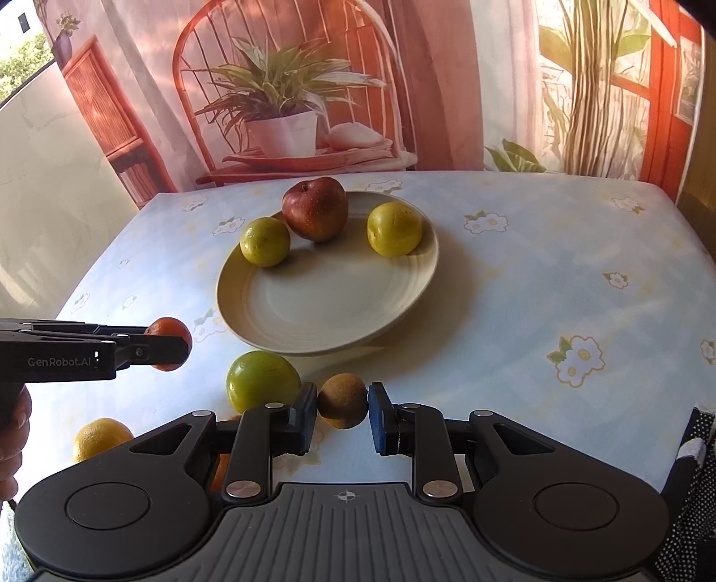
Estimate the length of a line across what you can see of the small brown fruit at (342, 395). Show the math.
Physical size ≈ 2.4 cm
Edges: (342, 373), (342, 429)
Apparent size = 429 - 373 = 56 px
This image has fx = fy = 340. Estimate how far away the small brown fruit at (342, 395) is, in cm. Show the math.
Depth = focal length * physical size / apparent size = 340 * 2.4 / 56 = 14.6 cm
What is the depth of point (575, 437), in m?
0.16
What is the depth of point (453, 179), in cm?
36.5
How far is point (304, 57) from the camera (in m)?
0.39
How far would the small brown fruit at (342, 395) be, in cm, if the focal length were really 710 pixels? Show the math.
Depth = focal length * physical size / apparent size = 710 * 2.4 / 56 = 30.4 cm
